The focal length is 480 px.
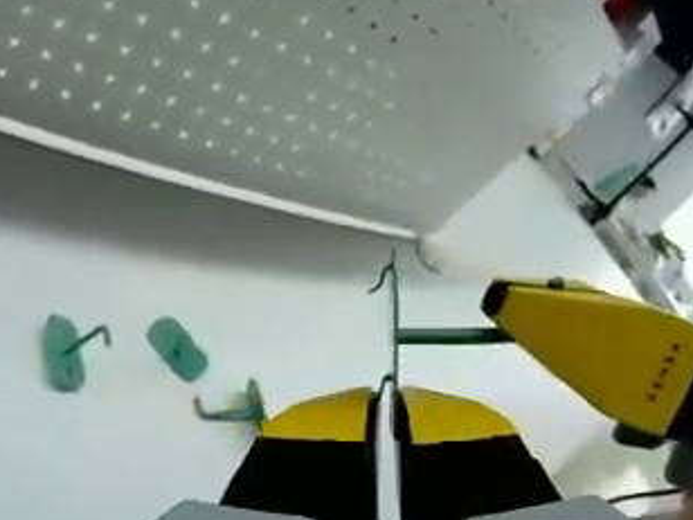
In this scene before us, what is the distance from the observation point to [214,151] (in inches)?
15.25

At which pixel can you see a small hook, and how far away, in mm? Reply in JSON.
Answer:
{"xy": [241, 413], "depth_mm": 306}

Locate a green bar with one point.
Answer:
[444, 336]

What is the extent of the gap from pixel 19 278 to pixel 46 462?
113 mm

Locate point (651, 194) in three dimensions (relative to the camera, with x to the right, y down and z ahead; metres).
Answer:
(3.345, -0.580, 4.475)

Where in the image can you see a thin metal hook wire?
[394, 320]

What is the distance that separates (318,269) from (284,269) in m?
0.045

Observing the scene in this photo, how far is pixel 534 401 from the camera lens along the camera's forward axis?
581 mm

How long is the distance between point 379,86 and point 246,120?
0.387 feet

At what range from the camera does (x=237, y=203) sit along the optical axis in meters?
0.442

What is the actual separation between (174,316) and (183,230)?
8.4 centimetres

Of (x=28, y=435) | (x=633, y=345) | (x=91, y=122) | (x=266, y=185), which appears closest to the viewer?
(x=633, y=345)

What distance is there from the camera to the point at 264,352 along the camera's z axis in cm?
35.6

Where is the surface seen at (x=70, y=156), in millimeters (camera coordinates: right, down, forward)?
(-218, -71, 326)

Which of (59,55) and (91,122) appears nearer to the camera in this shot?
(59,55)

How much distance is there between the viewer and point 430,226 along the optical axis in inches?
25.24

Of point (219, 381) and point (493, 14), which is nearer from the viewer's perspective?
point (219, 381)

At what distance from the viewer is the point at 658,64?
4.227 metres

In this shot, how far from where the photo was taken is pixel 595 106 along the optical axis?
4.553m

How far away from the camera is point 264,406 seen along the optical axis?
0.313m
